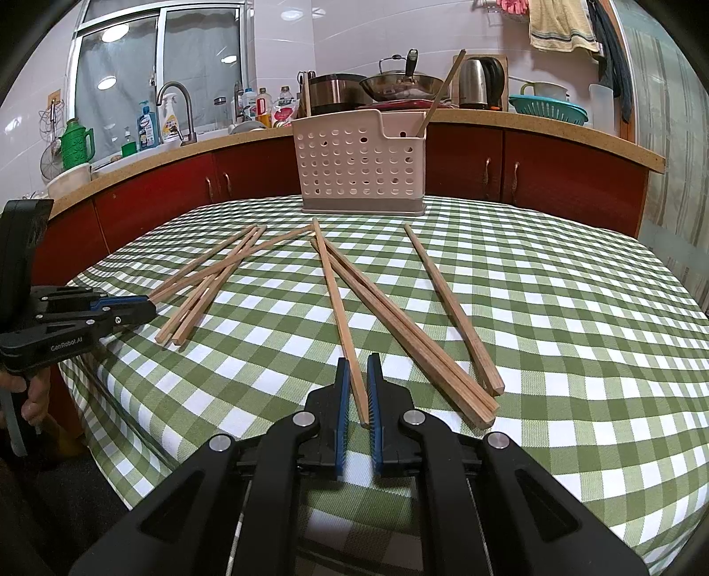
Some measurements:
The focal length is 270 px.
the spot at pixel (231, 394) depth value (metres):
0.120
the spot at pixel (282, 391) vs the spot at pixel (471, 462) nearer camera:
spot at pixel (471, 462)
the spot at pixel (252, 398) depth (from camera) (metres):
0.119
greater camera distance (the spot at pixel (486, 403), the spot at pixel (418, 246)):
spot at pixel (418, 246)
the spot at pixel (252, 398) / the spot at pixel (231, 394) distance (metres):
0.013
